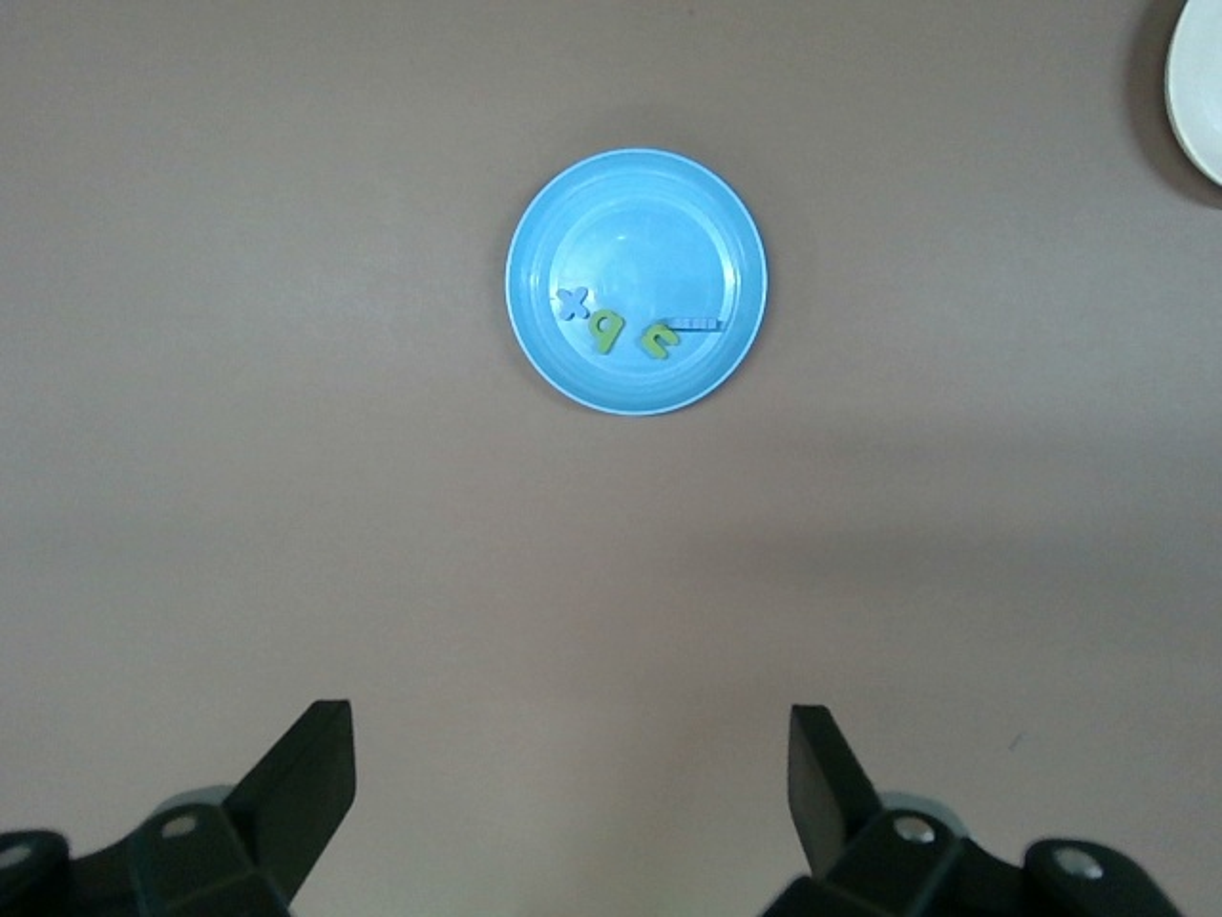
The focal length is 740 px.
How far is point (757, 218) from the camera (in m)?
0.579
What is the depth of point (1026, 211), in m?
0.573
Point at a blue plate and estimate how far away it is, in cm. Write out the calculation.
Position in the image: (634, 272)
Edge pixels: (636, 149), (636, 413)
Size in pixels = 413 - 149 = 264 px
Actual size ~ 19.8 cm
Depth = focal length * actual size / size in pixels = 740 * 19.8 / 264 = 55.5 cm
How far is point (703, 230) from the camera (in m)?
0.574
